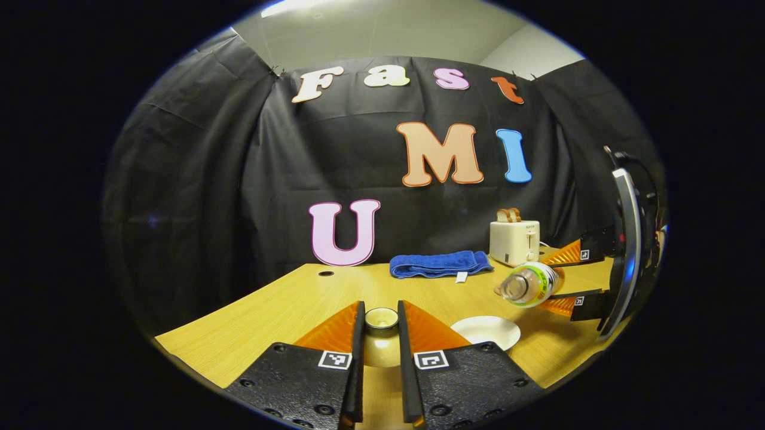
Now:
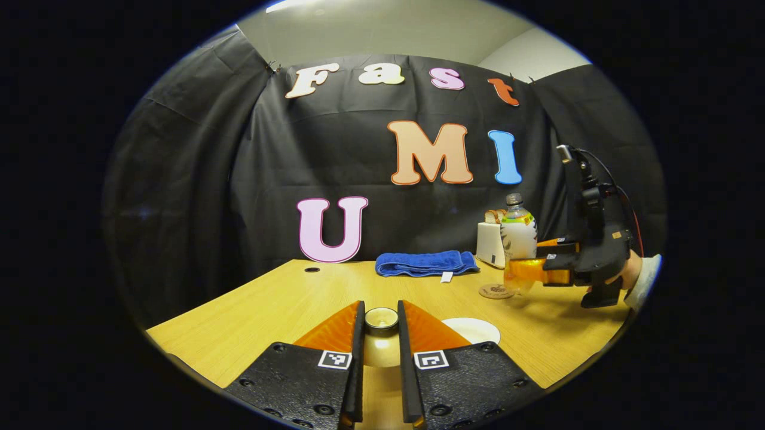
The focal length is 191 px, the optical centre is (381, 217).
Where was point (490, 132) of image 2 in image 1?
[498, 131]
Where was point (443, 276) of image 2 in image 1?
[458, 276]
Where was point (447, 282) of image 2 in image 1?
[462, 282]
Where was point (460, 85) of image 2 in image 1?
[465, 84]
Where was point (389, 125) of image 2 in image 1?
[398, 127]
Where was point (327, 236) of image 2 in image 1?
[340, 239]
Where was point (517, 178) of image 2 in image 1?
[527, 176]
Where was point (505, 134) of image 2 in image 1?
[513, 132]
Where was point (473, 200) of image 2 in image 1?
[484, 200]
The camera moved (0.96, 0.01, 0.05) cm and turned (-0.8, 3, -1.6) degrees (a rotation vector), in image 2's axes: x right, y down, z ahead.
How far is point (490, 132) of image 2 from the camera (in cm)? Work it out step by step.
Same point in image 1: (498, 131)
Lens distortion: too large to triangulate
Estimated depth: about 70.7 cm
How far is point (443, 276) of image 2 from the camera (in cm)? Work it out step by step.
Same point in image 1: (458, 276)
Lens distortion: too large to triangulate
Estimated depth: about 50.2 cm
